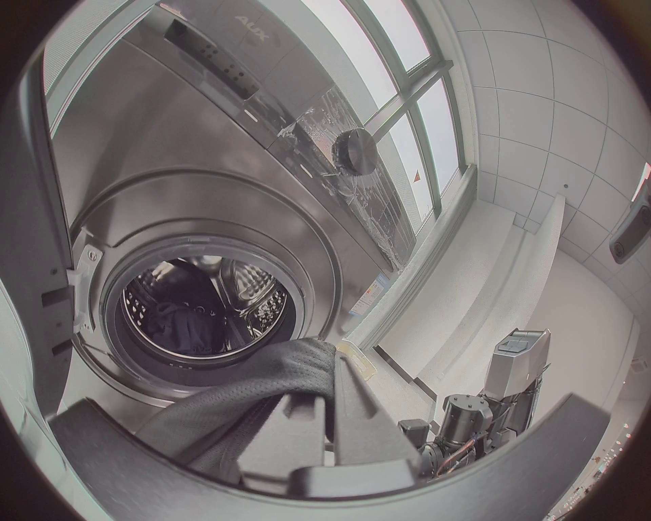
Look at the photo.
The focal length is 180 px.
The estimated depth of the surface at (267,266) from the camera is 21.7 centimeters.
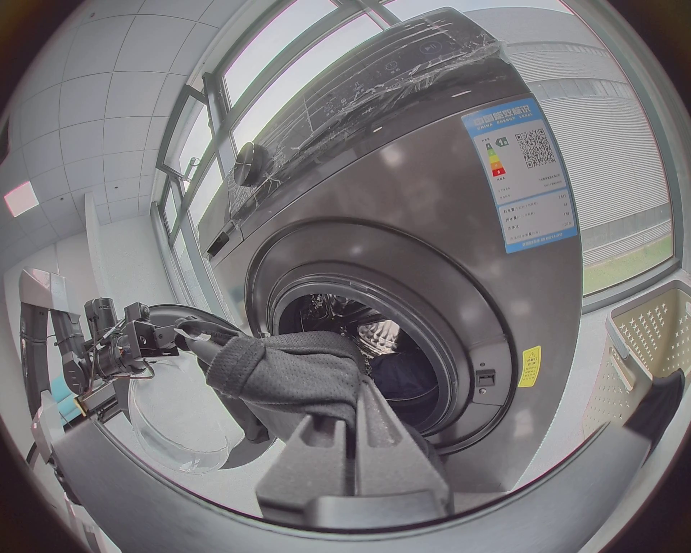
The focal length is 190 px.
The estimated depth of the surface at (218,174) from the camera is 142.9 centimeters.
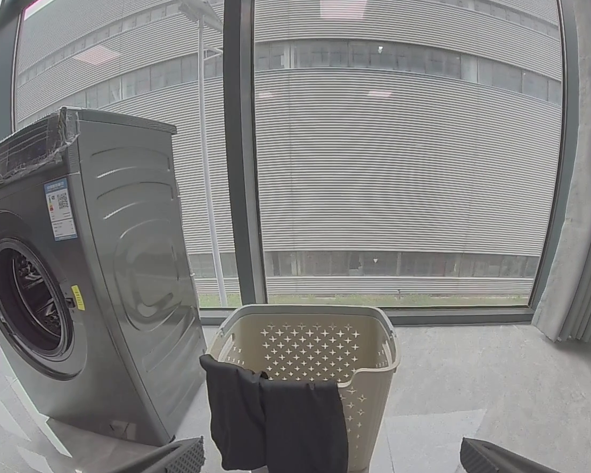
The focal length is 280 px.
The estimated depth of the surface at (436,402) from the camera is 69.5 centimeters.
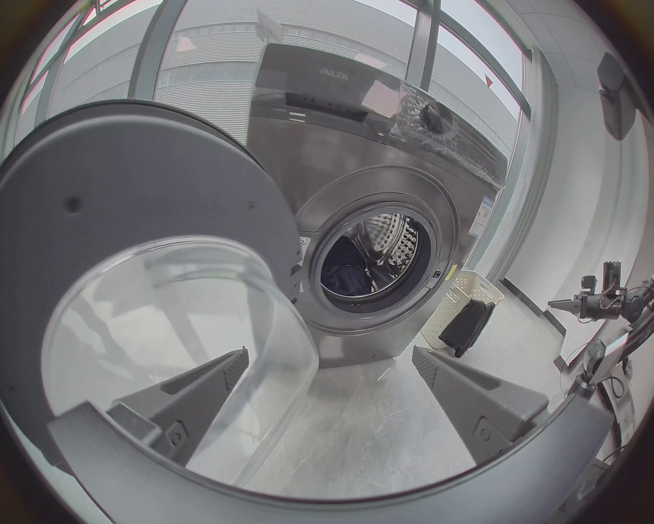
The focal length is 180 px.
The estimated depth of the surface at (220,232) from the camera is 12.8 centimeters.
